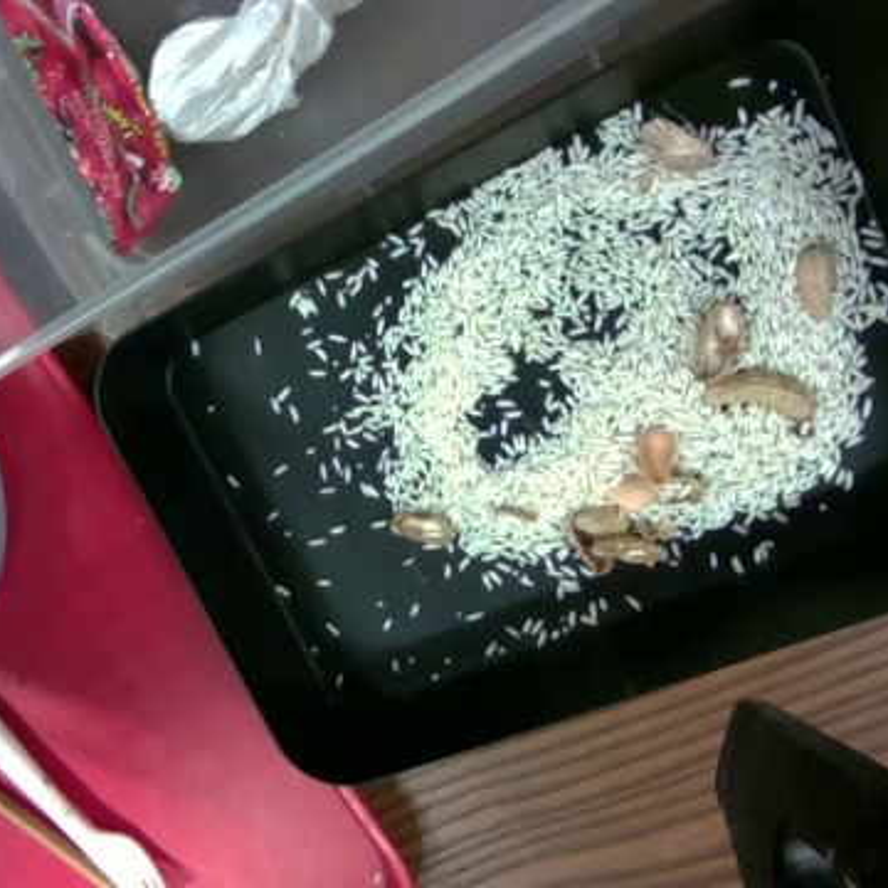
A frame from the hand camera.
Is the white fork left or right of the gripper, and by how much? A rough figure will do. Use a full sentence.
Answer: Lining my fingers up with the white fork takes a sideways move of 4 inches to the left.
how far do I still have to push forward to be even with the white fork
A rough figure will do. Use a full sentence.
Answer: Projected onto the approach axis, the distance from the fingertips to the white fork comes to 7 inches.
